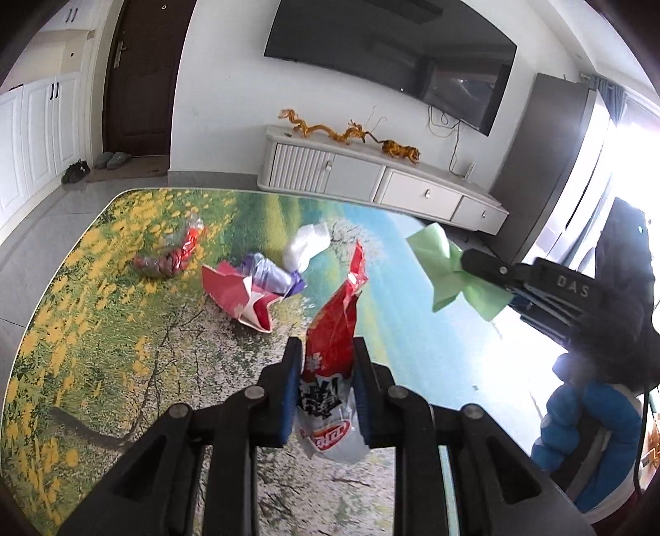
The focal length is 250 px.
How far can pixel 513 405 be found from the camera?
203mm

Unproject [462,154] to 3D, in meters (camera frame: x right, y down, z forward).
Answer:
(1.012, -0.924, 1.531)

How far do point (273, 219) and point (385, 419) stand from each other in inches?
12.90

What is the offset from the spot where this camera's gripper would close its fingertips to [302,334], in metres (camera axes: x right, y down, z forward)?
(-0.021, 0.015, 0.091)

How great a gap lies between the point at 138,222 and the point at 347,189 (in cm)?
115.6

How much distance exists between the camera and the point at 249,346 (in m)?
0.199

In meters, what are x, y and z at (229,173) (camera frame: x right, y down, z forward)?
(-0.591, -0.639, 1.379)

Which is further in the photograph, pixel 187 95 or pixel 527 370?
pixel 187 95

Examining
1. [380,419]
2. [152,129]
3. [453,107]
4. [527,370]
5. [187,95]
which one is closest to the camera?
[380,419]

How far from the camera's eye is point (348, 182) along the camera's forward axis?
1.265 m

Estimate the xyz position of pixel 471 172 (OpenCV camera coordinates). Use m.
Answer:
(1.088, -0.798, 1.560)

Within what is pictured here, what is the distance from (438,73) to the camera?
3.429 feet

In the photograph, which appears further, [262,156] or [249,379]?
[262,156]

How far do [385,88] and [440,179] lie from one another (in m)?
0.652

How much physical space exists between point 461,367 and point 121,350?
32.9 cm

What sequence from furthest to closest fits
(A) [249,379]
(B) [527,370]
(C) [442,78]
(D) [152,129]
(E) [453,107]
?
(D) [152,129], (E) [453,107], (C) [442,78], (B) [527,370], (A) [249,379]

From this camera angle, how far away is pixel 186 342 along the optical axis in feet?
0.598

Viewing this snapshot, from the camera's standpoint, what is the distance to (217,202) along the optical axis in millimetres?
352

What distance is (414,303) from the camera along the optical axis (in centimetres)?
29.2

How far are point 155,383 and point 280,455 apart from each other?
0.349 feet

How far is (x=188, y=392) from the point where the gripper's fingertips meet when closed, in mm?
115

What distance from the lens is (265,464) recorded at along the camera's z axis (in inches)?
5.18

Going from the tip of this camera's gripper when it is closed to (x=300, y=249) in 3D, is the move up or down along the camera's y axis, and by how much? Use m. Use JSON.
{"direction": "up", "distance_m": 0.065}

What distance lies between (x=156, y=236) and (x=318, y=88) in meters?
1.302

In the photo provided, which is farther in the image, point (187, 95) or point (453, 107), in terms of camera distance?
point (453, 107)

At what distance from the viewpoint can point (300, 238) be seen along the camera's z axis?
27.8cm

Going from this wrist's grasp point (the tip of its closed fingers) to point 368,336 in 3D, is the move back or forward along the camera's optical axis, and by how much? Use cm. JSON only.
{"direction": "forward", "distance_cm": 10.8}
